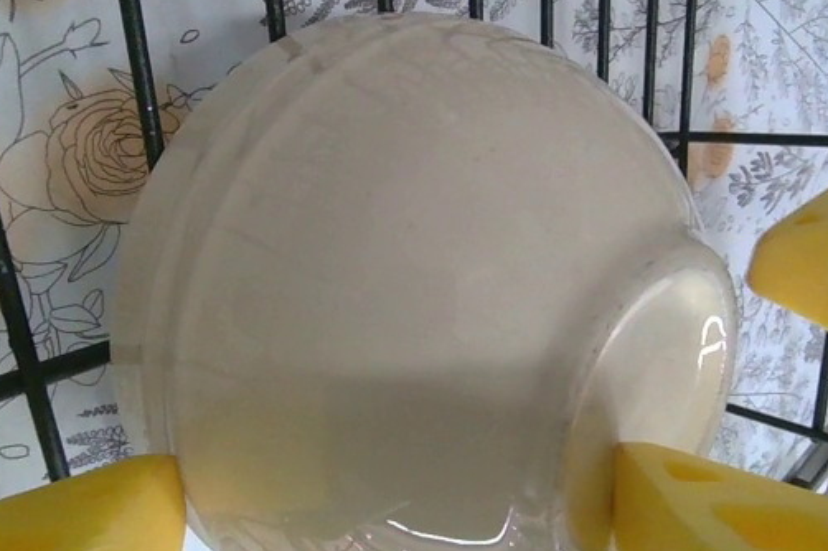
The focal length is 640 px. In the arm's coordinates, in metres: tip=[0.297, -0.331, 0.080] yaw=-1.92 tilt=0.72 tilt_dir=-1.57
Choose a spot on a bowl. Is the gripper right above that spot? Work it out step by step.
Bowl: at (421, 277)
Going straight down, the gripper lands at: (389, 480)
Gap right in the picture ≈ 0.000 m
Gap up in the picture ≈ 0.032 m
Picture right, in the arm's axes = (cos(yaw), sin(yaw)) = (cos(-1.92), sin(-1.92)) = (-0.342, -0.940)
Picture up, in the arm's axes = (-sin(yaw), cos(yaw)) = (0.940, -0.342)
Move = gap right · picture right + gap up · picture up = 0.000 · (-0.342, -0.940) + 0.032 · (0.940, -0.342) = (0.030, -0.011) m
Goal = tip + move = (0.297, -0.331) + (0.030, -0.011) = (0.327, -0.342) m
Distance to move = √(0.030² + (-0.011)²) = 0.032 m
Lined up (within 0.02 m)? 0.032 ≥ 0.02, so no
